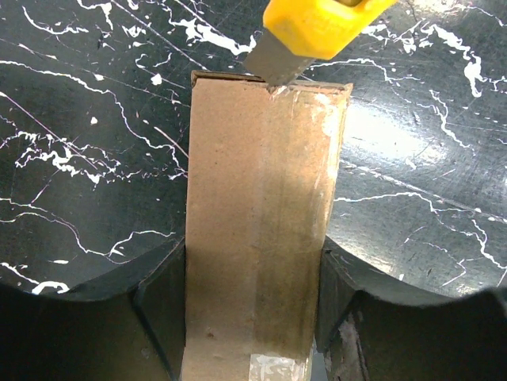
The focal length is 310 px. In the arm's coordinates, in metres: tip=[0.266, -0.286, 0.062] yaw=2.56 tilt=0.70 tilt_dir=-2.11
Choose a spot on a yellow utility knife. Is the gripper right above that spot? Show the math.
Yellow utility knife: pixel (306, 31)
Spot straight below the gripper: (250, 233)
Offset right in the picture ≈ 0.016 m
Offset up in the picture ≈ 0.069 m
Picture right, in the arm's axes = (cos(yaw), sin(yaw)) = (cos(2.56), sin(2.56)) = (-0.836, 0.549)
Picture up, in the arm's axes = (-sin(yaw), cos(yaw)) = (-0.549, -0.836)
Move = offset right · picture right + offset up · picture up = 0.016 · (-0.836, 0.549) + 0.069 · (-0.549, -0.836) = (-0.051, -0.049) m
Goal = tip + move = (0.266, -0.286) + (-0.051, -0.049) = (0.215, -0.335) m
Distance to move = √((-0.051)² + (-0.049)²) = 0.071 m
Lined up (within 0.02 m)? 0.071 ≥ 0.02, so no
